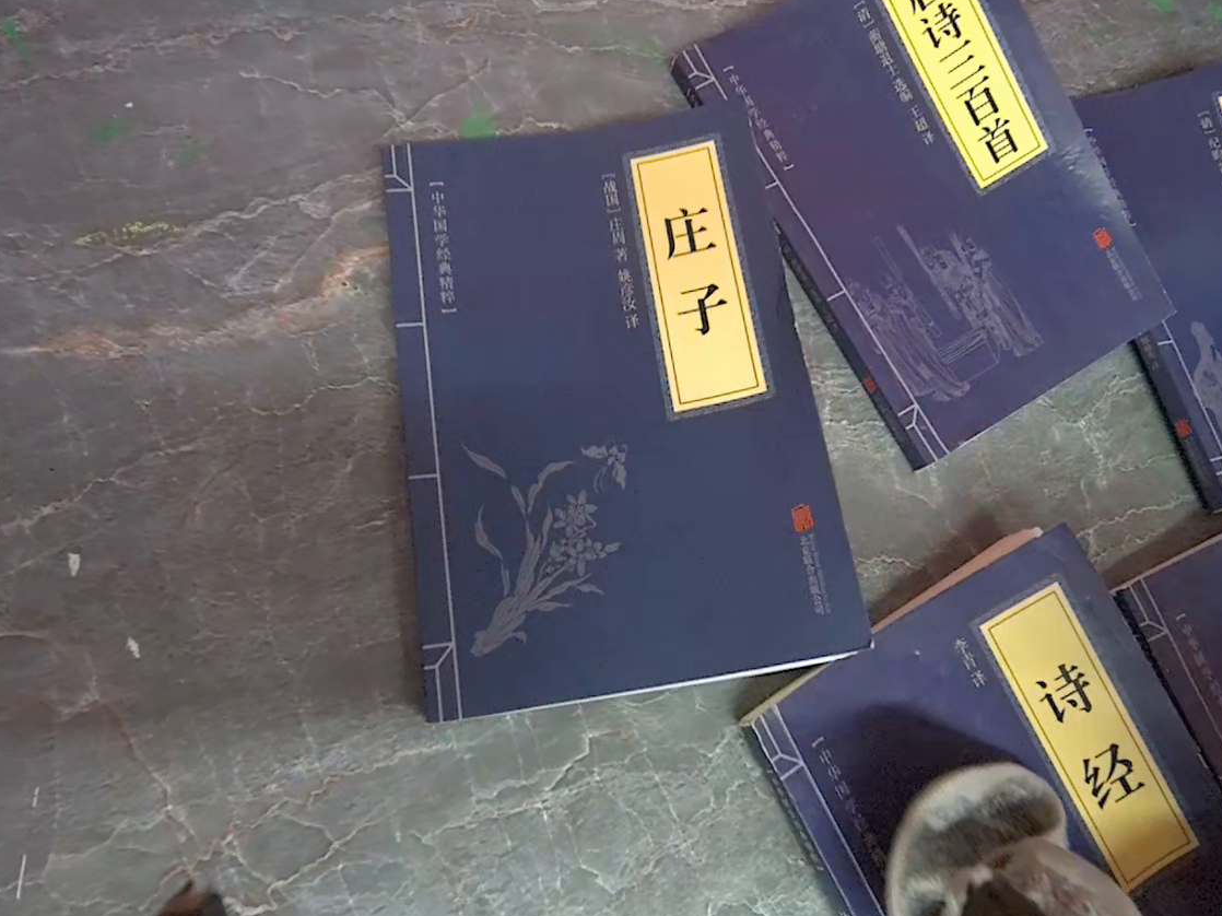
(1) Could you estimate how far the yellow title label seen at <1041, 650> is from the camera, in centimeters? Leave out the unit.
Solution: 25.2
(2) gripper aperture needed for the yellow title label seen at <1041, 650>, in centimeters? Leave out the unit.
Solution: 3.2
